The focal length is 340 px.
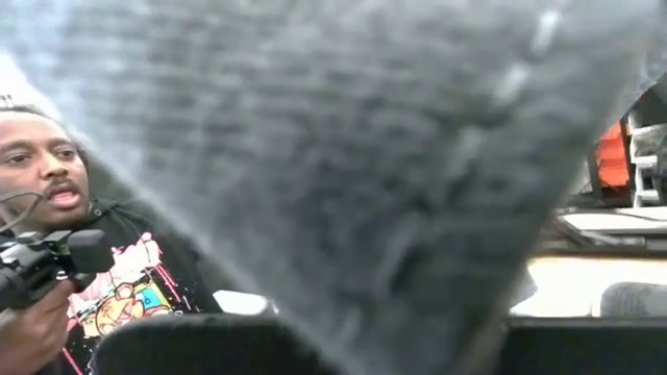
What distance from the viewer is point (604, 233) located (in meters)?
0.549

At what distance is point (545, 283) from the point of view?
0.508 m

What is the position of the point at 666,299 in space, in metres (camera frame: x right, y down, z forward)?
(0.350, 0.116, 0.352)

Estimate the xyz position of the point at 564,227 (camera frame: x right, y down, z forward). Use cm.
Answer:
(38.3, 6.3, 55.7)

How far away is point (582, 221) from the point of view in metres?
0.645

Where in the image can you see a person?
[63,208]

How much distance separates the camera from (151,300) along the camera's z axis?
2.274ft

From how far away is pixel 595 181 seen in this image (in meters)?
2.355

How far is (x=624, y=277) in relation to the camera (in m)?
0.464

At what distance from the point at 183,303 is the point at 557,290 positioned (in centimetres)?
71.2

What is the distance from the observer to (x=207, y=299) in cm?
78.2

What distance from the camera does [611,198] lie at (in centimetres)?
227.4
